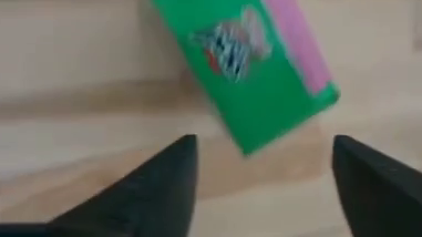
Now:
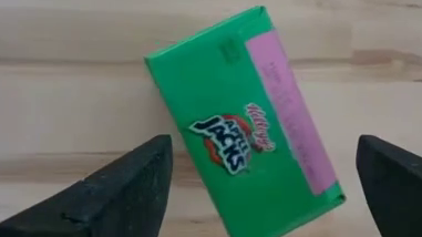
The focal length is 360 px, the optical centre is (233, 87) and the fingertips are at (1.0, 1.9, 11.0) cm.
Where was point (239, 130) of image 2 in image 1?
[237, 37]
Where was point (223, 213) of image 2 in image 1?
[227, 117]
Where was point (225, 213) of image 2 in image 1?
[229, 117]
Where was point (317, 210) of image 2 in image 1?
[312, 111]
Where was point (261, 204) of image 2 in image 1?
[262, 108]
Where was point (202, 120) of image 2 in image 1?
[200, 29]
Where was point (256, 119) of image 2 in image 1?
[252, 25]
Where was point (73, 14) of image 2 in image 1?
out of view
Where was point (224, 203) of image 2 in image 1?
[227, 107]
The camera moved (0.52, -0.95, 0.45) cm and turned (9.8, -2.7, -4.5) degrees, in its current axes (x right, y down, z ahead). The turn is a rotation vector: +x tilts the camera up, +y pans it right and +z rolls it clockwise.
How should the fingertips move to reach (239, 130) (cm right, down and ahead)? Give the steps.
In image 1: (237, 37)
Lens distortion: small
Corrected for the turn = (237, 37) rotated by (-9.8, 2.7, 4.5) degrees = (255, 100)
Parallax in y = 100 - 130 = -30 px
Pixels from centre = 100 - 87 = 13 px
Depth = (focal length × move down - pixels from centre × move ahead) / parallax = (360 × (-0.95) - 13 × 0.45) / (-30) = (-342 - 5.85) / (-30) = -347.85 / (-30) = 11.6 cm
Right of the camera = (x - centre x) × depth / focal length = (239 - 233) × 11.6 / 360 = 0.2 cm
Down from the camera = (y - centre y) × depth / focal length = (130 - 87) × 11.6 / 360 = 1.4 cm
From the fingertips = (right, down, depth) - fingertips = (0.2, 1.4, 11.6) - (1.0, 1.9, 11.0) = (-0.8, -0.5, 0.6) cm
Between the fingers? maybe
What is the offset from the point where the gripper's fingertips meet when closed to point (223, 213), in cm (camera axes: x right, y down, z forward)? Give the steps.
In image 1: (227, 117)
Lens distortion: small
Corrected for the turn = (227, 117) rotated by (-9.8, 2.7, 4.5) degrees = (239, 181)
Parallax in y = 181 - 213 = -32 px
Pixels from centre = 181 - 87 = 94 px
Depth = (focal length × move down - pixels from centre × move ahead) / parallax = (360 × (-0.95) - 94 × 0.45) / (-32) = (-342 - 42.3) / (-32) = -384.3 / (-32) = 12.0 cm
Right of the camera = (x - centre x) × depth / focal length = (223 - 233) × 12.0 / 360 = -0.3 cm
Down from the camera = (y - centre y) × depth / focal length = (213 - 87) × 12.0 / 360 = 4.2 cm
From the fingertips = (right, down, depth) - fingertips = (-0.3, 4.2, 12.0) - (1.0, 1.9, 11.0) = (-1.3, 2.3, 1.0) cm
Between the fingers? no
